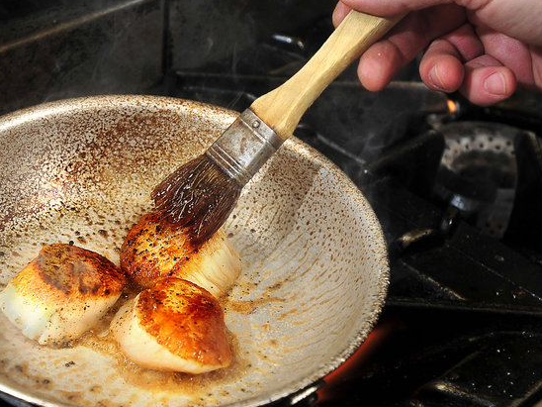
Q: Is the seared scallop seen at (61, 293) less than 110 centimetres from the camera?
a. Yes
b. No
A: a
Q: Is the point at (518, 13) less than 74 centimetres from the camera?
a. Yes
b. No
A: a
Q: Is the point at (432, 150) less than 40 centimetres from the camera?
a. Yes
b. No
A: b
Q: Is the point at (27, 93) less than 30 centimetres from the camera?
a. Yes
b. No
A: b
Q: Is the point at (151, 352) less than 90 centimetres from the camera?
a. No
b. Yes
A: b
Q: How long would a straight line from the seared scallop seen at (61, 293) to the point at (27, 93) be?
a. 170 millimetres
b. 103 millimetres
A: a
